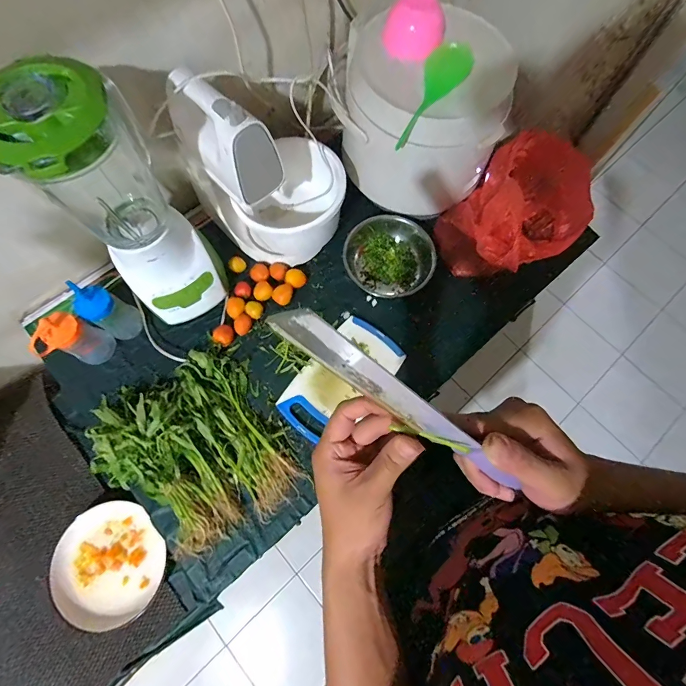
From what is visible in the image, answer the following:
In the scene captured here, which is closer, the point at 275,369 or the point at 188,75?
the point at 188,75

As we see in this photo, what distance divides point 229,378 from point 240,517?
0.241 m

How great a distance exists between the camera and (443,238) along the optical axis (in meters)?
0.747

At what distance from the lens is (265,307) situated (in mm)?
736

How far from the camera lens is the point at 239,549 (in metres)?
0.614

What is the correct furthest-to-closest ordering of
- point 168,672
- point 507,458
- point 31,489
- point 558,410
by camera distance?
point 558,410
point 168,672
point 31,489
point 507,458

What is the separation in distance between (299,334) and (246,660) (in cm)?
117.4

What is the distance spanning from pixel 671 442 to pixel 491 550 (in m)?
1.770

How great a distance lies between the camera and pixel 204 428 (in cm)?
64.5

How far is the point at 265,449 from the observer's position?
2.106ft

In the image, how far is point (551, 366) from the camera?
1521 millimetres

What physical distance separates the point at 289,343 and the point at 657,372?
5.382 ft

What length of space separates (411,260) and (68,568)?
85.4cm

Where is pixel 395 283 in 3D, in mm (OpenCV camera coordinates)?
(109, -125, 770)

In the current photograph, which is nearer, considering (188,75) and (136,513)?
(188,75)

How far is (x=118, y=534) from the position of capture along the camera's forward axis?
66.4 cm

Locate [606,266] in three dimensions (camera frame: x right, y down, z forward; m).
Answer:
(1.178, -0.341, 1.645)

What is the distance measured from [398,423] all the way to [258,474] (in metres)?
0.438

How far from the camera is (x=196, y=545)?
597 millimetres

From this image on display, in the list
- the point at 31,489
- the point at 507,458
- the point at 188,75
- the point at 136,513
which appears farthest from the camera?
the point at 31,489

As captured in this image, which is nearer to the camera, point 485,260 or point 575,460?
point 575,460

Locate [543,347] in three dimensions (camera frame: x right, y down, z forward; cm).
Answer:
(84.2, 1.8, 154.2)

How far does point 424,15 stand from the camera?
23.12 inches
